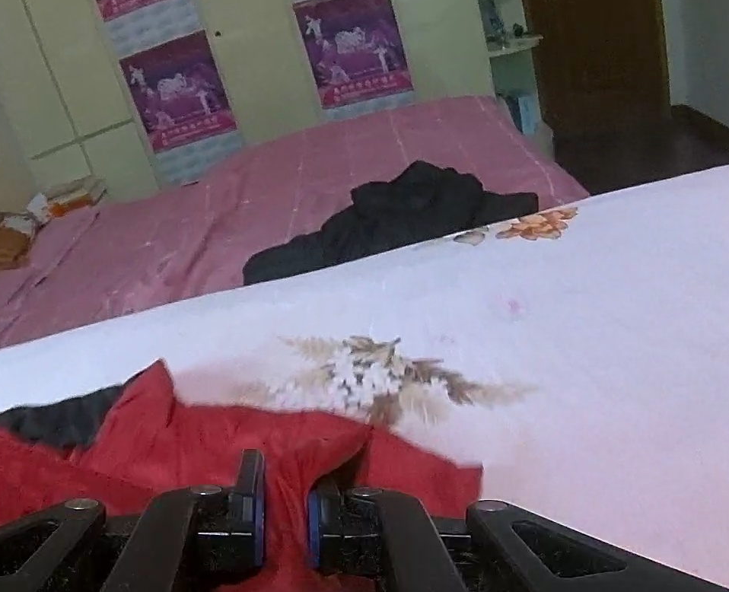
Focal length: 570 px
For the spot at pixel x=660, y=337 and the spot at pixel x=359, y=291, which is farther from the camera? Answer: The spot at pixel x=359, y=291.
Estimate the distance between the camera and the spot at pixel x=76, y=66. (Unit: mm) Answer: 1969 millimeters.
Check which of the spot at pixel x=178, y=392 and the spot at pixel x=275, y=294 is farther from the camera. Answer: The spot at pixel x=275, y=294.
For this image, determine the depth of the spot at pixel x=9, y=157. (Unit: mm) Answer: 1982 millimeters.
